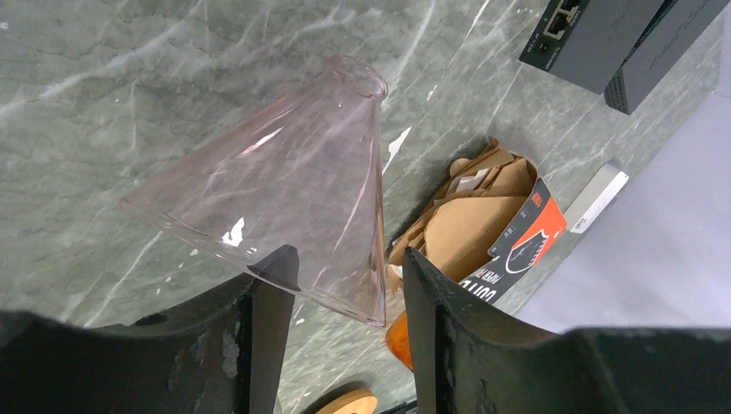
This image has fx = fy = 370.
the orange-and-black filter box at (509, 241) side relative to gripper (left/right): Right.
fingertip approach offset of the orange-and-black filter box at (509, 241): 8.8 centimetres.
